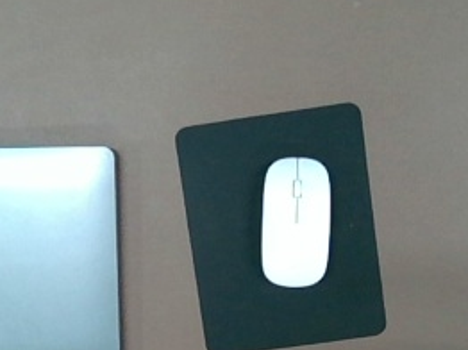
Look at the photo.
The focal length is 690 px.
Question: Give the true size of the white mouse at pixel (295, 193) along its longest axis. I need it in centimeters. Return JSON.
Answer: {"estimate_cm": 11.1}

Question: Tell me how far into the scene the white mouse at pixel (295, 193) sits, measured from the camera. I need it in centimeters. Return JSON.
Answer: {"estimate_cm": 58.7}

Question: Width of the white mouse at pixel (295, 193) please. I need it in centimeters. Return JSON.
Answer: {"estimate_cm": 5.6}

